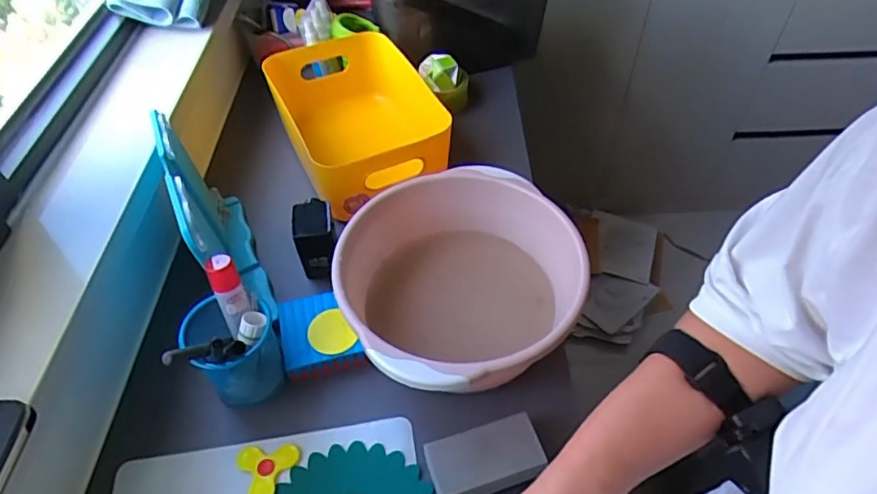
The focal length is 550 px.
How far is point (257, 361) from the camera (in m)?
0.542
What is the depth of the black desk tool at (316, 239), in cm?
70.7
